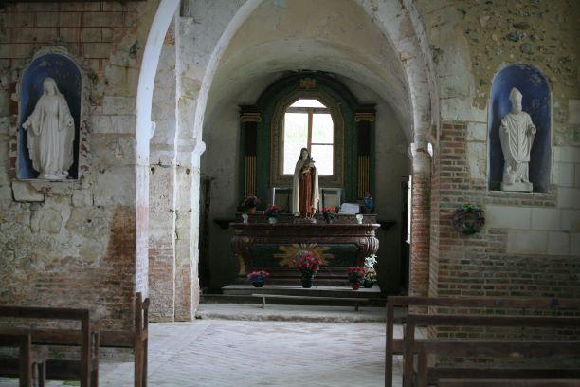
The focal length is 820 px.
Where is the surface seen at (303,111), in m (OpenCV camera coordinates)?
(0.34, -2.06, 20.45)

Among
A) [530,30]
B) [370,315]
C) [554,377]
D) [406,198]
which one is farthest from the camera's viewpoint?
[406,198]

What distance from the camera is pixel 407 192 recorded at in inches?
769

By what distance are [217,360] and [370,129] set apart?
11.1 m

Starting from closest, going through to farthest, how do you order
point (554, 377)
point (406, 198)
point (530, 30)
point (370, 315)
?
point (554, 377), point (530, 30), point (370, 315), point (406, 198)

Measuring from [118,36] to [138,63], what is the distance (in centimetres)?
38

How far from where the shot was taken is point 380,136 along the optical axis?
20.3 metres

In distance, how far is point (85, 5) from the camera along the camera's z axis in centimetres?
945

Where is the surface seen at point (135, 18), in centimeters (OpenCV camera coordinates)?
(-177, -202, 940)

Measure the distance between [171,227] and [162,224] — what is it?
15 cm

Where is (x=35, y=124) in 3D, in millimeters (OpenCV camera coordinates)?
(-2923, -789, 9367)

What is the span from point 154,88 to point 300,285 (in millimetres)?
5919

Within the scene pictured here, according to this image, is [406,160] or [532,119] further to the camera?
[406,160]

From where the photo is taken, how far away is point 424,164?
1365cm

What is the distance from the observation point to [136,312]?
23.7 ft

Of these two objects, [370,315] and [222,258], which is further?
[222,258]

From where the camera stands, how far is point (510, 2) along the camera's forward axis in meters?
9.27

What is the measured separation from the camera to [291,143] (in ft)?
67.2

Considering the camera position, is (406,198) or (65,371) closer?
(65,371)

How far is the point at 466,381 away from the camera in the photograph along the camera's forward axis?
443cm

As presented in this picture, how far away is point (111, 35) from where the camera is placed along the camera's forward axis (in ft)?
30.9

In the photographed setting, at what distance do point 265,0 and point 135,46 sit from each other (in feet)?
17.0

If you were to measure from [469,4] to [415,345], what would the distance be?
4.42 m
